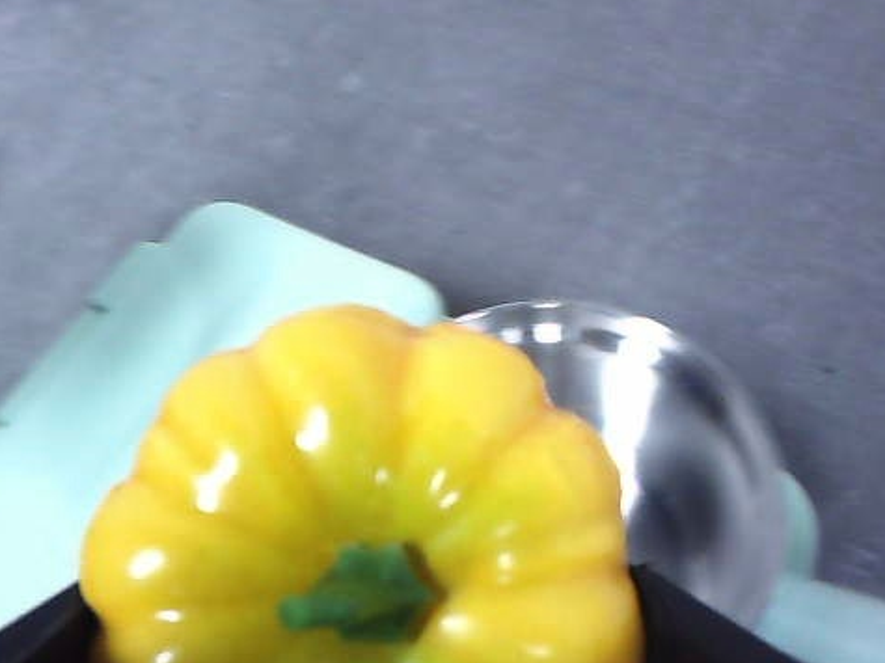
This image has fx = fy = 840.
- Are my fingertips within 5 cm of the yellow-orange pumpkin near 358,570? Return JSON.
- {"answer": true}
